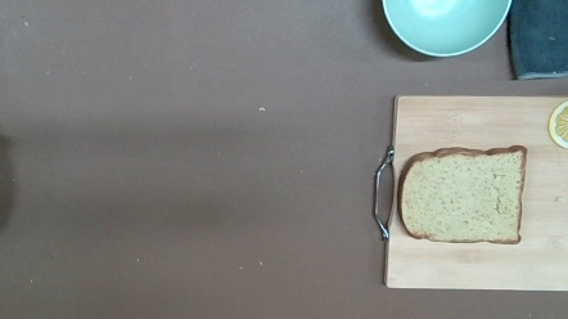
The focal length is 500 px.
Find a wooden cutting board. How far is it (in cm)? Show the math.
Location: (562, 178)
Edge pixels: (527, 290), (531, 97)
Apparent span = √((531 - 527)² + (290 - 97)²) = 193 px
True span ≈ 23.7 cm
Depth = focal length × true span / apparent span = 500 × 23.7 / 193 = 61.4 cm
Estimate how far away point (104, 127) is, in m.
0.597
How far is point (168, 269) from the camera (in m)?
0.631
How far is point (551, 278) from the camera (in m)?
0.605
